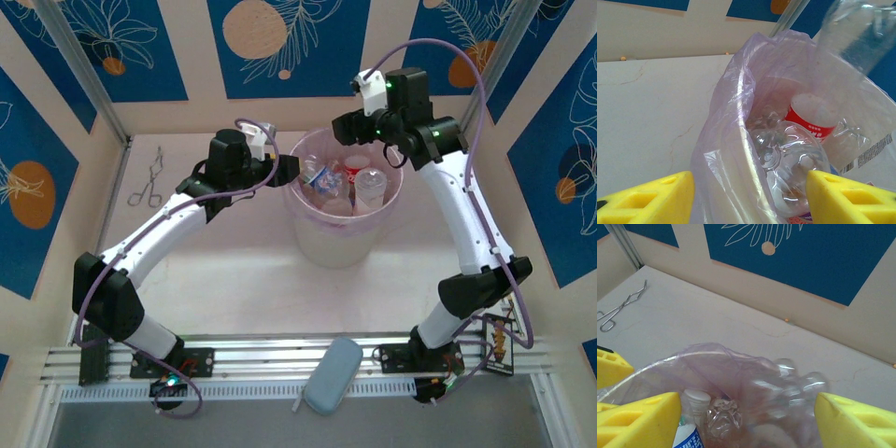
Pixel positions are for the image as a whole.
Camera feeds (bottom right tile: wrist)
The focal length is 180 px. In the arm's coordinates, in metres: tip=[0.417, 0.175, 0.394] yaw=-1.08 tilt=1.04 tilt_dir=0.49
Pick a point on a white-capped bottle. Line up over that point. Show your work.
White-capped bottle: at (697, 404)
Spot straight below the gripper: (747, 441)
Gap right in the picture ≈ -0.064 m
Gap up in the picture ≈ 0.031 m
Picture right, in the arm's axes = (cos(yaw), sin(yaw)) = (cos(-1.08), sin(-1.08)) = (0.471, -0.882)
Picture up, in the arm's axes = (-sin(yaw), cos(yaw)) = (0.882, 0.471)
Move = gap right * picture right + gap up * picture up = -0.064 * (0.471, -0.882) + 0.031 * (0.882, 0.471) = (-0.003, 0.071) m
Goal = tip + move = (0.417, 0.175) + (-0.003, 0.071) = (0.414, 0.246) m
Distance to move = sqrt((-0.003)^2 + 0.071^2) = 0.071 m
Lined up already (within 0.02 m)? 0.071 >= 0.02, so no
